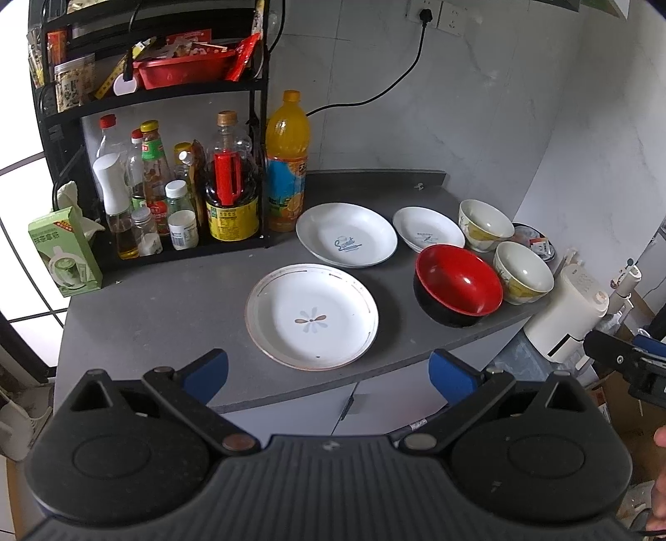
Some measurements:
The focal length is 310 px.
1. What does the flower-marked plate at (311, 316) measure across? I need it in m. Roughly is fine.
It measures about 0.20 m.
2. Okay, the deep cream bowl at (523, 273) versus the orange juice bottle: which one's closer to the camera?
Should be the orange juice bottle.
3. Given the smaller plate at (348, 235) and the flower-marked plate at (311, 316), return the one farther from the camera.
The smaller plate is more distant.
